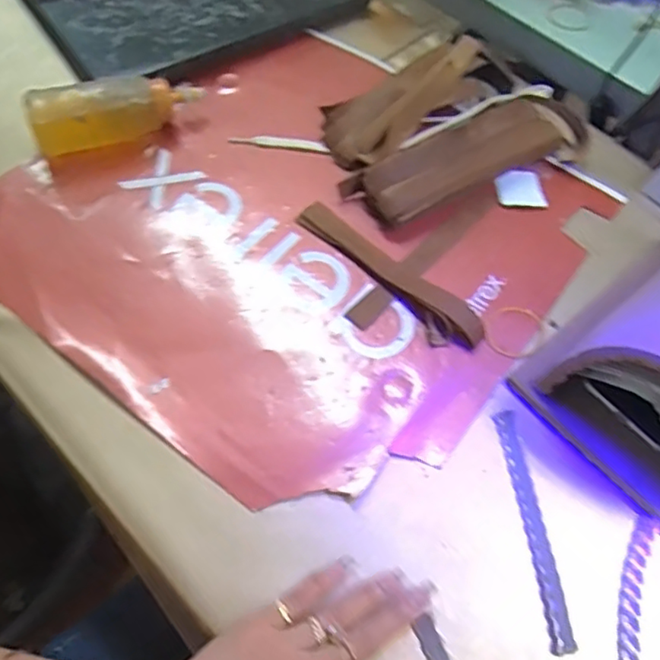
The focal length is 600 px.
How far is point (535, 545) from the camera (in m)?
0.38
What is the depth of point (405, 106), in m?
0.53
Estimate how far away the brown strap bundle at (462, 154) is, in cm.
51.7
